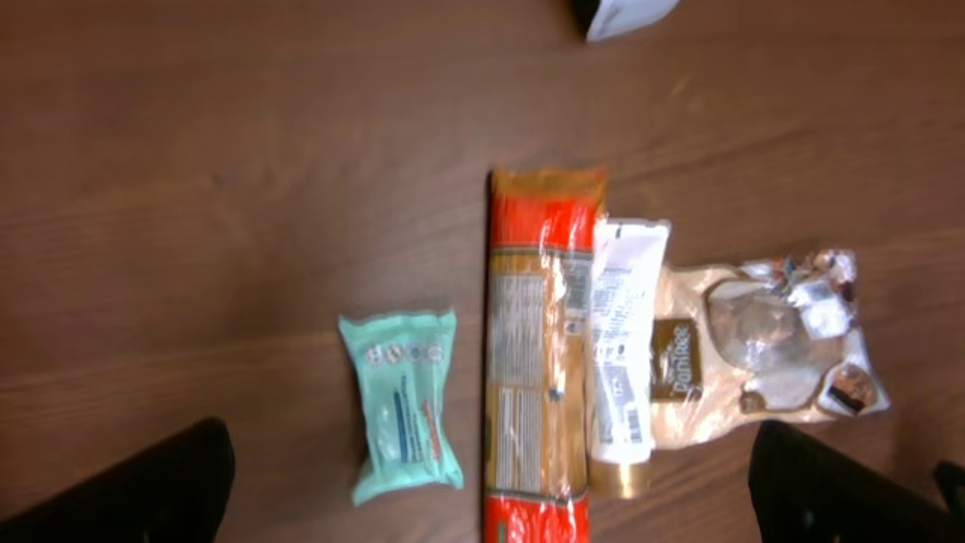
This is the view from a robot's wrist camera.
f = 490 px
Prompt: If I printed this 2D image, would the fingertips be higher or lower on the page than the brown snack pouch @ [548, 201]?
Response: Lower

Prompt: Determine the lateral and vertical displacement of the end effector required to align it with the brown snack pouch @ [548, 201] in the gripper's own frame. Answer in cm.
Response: Right by 5 centimetres, down by 4 centimetres

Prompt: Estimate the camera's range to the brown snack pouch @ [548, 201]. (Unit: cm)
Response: 37 centimetres

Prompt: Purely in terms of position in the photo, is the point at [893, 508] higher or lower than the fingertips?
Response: Lower

